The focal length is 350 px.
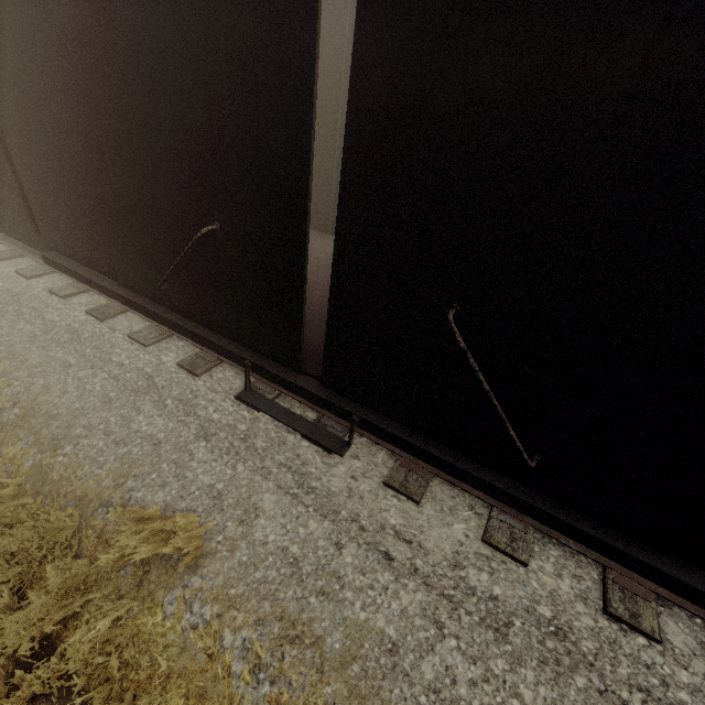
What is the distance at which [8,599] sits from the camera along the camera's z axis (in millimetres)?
2877

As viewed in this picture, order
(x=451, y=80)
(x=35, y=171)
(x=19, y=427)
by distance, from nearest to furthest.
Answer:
(x=451, y=80) < (x=35, y=171) < (x=19, y=427)

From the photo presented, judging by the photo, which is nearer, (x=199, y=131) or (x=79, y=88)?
(x=199, y=131)

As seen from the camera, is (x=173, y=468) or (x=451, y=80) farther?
(x=173, y=468)

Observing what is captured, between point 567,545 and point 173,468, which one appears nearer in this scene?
point 567,545

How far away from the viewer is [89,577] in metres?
3.11

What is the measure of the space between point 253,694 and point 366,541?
1.33 m

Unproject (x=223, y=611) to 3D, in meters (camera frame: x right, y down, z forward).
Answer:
(-1.04, 2.08, 2.82)

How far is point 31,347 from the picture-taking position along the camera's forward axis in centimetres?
489

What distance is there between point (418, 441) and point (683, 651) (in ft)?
8.94

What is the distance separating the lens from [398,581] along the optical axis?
3049 mm

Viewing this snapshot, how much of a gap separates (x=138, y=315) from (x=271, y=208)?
4.22 metres

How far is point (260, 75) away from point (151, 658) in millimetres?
4151

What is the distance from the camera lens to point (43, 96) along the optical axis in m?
3.04

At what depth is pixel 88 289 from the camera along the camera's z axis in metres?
5.93

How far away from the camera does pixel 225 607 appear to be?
9.30 ft

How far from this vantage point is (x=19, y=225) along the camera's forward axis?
443 cm

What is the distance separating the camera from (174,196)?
274cm

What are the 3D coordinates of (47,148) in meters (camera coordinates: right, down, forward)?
(-2.90, -1.94, 3.35)

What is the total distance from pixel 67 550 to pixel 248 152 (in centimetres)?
360

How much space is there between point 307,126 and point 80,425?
402 centimetres

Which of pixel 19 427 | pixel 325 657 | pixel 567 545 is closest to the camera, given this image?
pixel 325 657

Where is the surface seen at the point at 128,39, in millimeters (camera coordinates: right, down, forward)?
(-1458, -2039, 2293)
